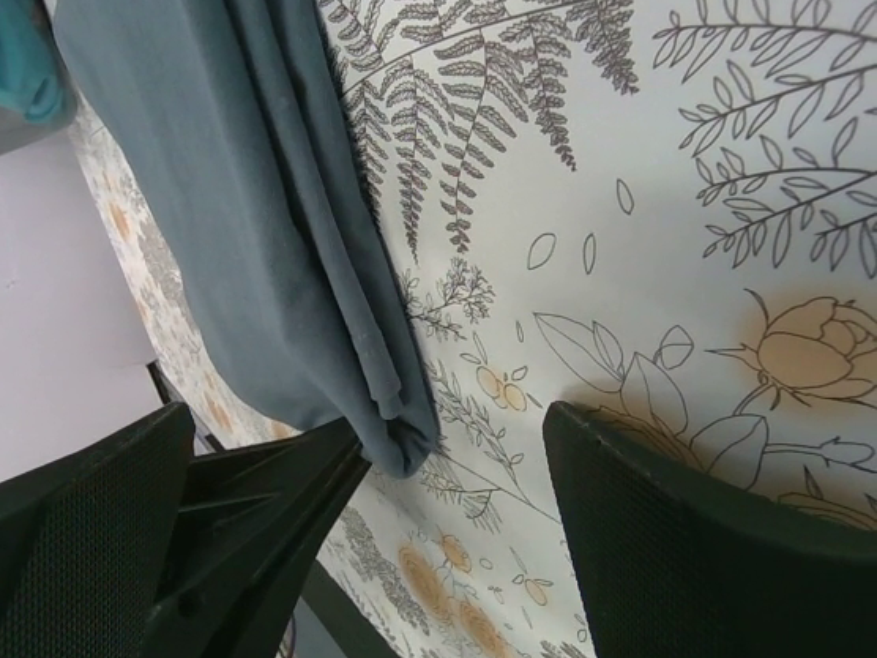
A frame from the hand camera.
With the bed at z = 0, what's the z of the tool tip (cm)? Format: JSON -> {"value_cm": 4.0}
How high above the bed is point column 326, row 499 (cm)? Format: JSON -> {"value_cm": 3.9}
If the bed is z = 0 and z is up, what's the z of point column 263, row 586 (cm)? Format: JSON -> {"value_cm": 7.1}
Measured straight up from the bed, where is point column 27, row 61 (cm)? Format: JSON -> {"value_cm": 2.9}
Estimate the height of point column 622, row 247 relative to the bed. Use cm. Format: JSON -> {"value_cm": 0.0}
